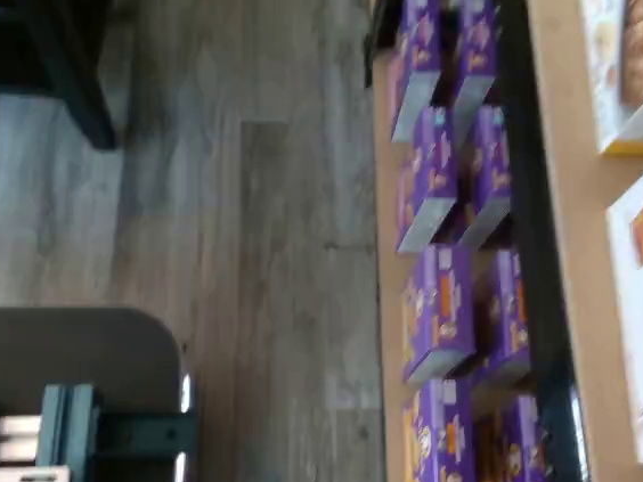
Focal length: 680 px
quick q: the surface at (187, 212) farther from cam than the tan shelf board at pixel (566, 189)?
Yes
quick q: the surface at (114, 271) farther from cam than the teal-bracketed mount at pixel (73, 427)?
Yes
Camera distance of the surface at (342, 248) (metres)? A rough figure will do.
About 1.16 m.
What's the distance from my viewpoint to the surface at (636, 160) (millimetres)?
The depth is 405 mm.
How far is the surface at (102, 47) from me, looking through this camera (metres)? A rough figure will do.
1.27 m from the camera.
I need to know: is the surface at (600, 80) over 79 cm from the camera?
No
